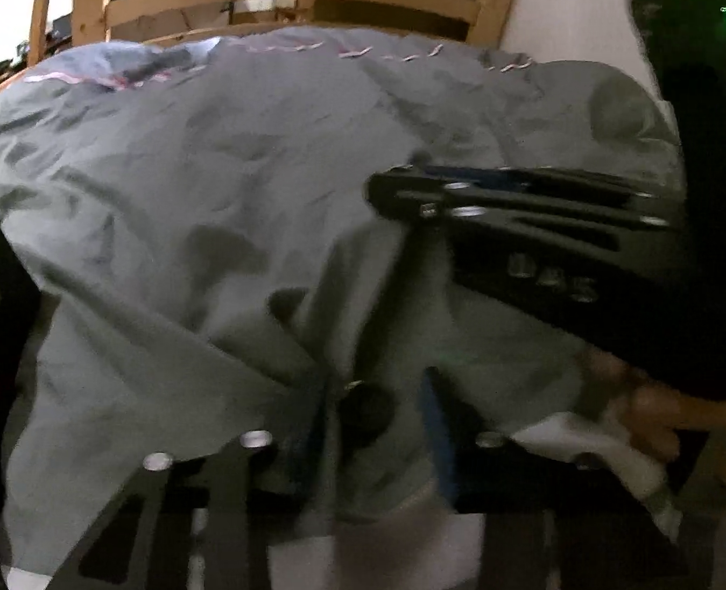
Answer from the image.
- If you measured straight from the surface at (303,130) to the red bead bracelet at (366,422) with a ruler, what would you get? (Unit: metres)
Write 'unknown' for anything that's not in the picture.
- unknown
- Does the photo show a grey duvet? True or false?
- true
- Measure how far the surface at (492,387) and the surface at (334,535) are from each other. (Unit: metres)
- 0.075 meters
